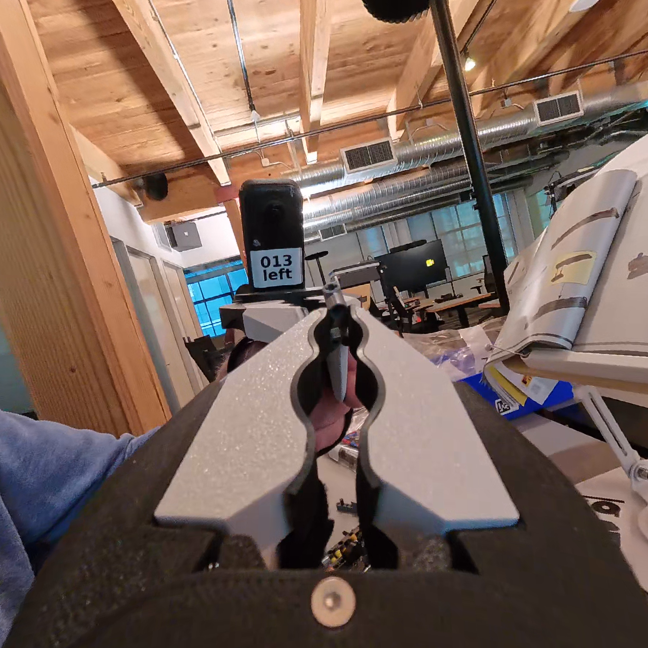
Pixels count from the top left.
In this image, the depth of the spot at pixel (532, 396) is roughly 0.496 meters.
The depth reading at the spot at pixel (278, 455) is 0.074 meters.
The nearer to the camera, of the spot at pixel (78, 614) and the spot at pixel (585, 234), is the spot at pixel (78, 614).
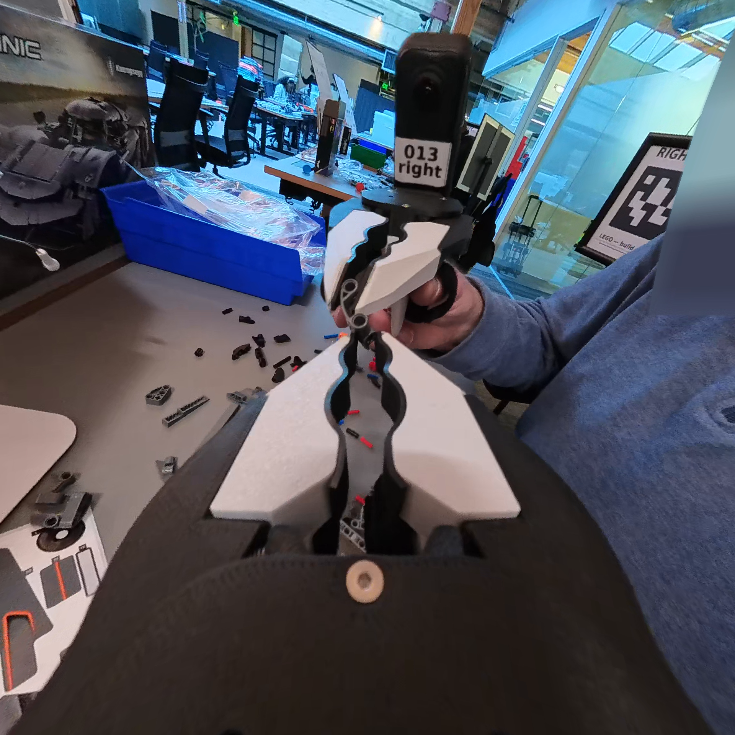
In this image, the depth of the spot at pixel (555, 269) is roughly 4.035 meters.
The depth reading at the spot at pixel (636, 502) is 0.238 meters.
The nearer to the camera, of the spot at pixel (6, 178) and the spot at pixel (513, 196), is the spot at pixel (6, 178).
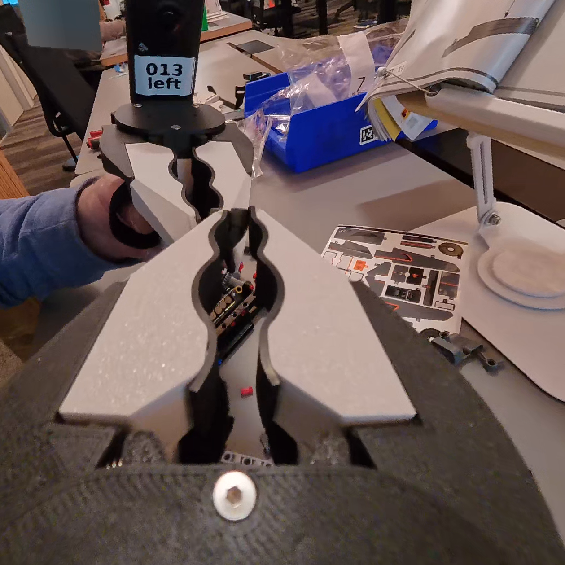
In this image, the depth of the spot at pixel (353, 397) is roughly 0.071 meters.
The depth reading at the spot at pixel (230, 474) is 0.055 meters.
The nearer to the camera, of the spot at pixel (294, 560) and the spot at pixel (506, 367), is the spot at pixel (294, 560).
